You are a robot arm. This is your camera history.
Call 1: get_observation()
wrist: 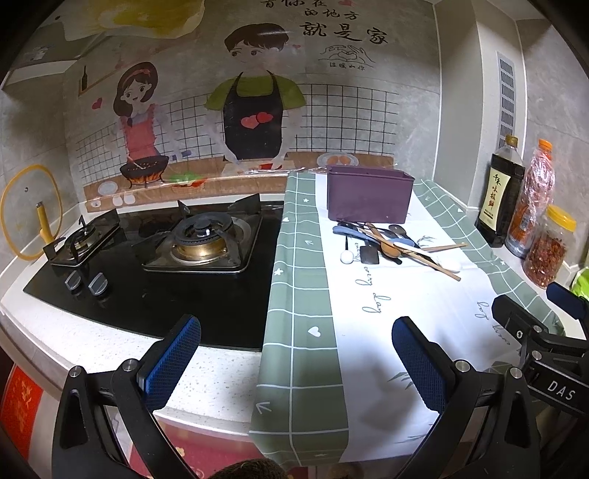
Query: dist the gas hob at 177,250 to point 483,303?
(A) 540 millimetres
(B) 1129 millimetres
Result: A
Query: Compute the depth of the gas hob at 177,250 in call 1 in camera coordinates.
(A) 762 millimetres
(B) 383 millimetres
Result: B
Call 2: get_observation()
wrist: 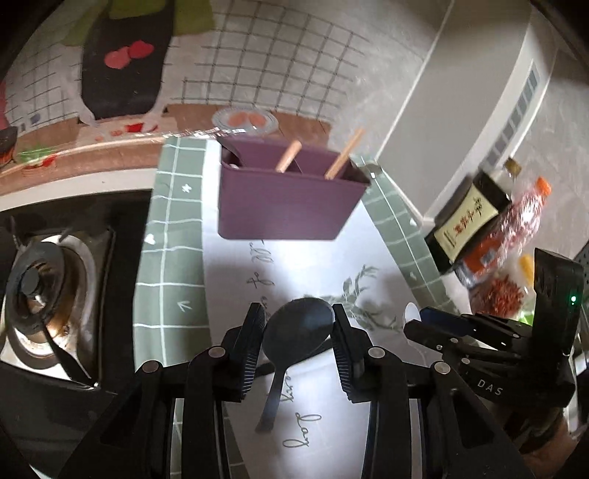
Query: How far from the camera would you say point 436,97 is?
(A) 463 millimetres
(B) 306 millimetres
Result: B
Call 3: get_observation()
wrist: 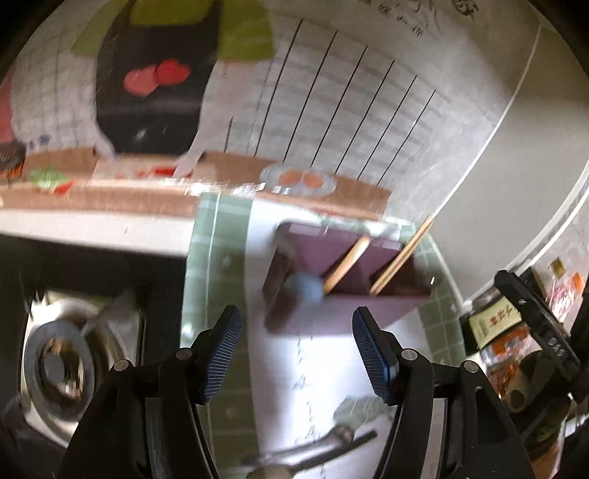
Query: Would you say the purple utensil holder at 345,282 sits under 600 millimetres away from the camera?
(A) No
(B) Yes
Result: B
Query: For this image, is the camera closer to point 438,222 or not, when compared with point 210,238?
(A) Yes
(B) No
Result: B
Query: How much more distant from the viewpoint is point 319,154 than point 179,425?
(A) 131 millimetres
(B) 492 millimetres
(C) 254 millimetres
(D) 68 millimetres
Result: C
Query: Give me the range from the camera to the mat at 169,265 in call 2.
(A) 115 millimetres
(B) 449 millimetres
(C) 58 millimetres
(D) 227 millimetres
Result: D
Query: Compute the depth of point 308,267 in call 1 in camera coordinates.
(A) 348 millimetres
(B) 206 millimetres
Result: A
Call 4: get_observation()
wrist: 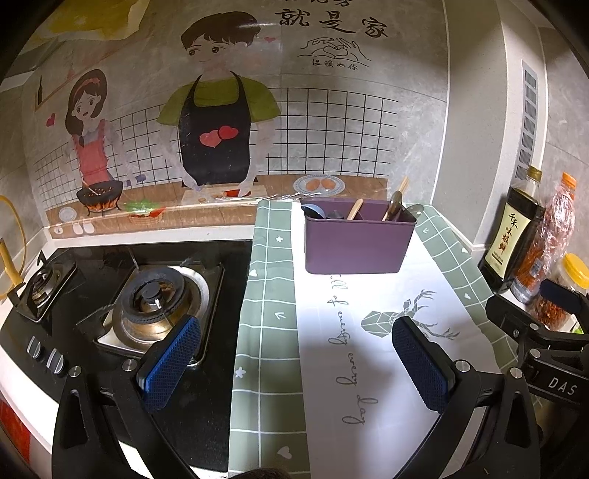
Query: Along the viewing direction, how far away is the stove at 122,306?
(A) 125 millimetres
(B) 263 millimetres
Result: B
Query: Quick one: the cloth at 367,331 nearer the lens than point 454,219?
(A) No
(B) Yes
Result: B
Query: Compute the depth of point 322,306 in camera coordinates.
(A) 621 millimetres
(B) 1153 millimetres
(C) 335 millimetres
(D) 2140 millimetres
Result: C
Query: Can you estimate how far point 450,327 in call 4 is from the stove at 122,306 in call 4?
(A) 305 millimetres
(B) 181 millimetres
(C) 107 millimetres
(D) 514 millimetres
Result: D
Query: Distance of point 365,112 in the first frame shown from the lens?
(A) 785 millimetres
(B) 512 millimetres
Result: B
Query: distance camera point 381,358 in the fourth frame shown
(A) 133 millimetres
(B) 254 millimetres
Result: B
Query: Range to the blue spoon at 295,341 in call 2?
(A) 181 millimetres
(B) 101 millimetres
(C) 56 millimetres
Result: B
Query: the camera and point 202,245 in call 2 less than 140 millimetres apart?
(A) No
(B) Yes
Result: A
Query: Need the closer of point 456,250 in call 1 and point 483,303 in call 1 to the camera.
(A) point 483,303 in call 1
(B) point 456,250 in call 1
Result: A
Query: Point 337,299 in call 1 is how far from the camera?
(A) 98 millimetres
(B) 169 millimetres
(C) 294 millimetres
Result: C
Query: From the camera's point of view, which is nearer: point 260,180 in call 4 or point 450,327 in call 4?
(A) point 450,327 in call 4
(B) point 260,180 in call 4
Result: A
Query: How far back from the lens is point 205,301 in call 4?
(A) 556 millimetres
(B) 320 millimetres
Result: B
